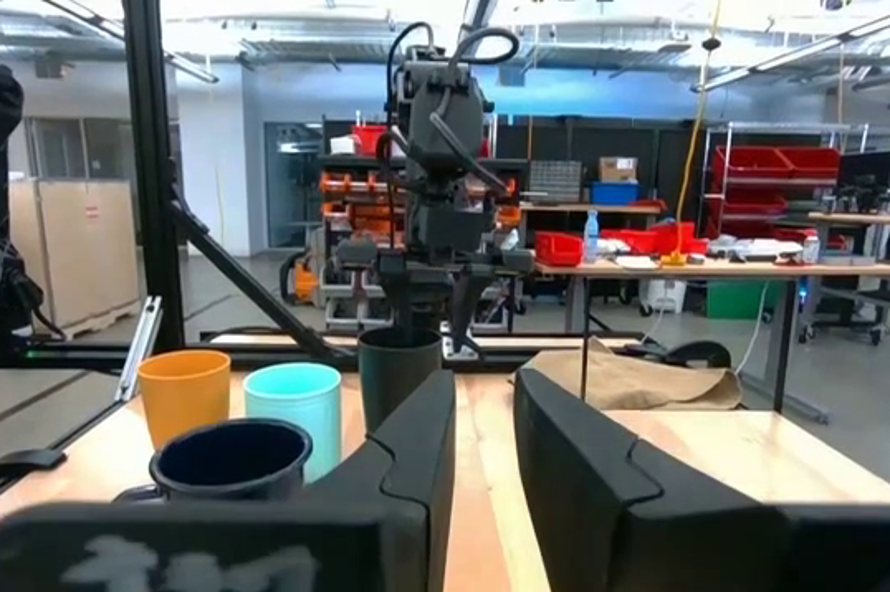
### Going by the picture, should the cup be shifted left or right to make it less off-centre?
right

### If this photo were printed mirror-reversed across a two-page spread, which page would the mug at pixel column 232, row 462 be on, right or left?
right

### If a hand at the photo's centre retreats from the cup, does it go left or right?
right

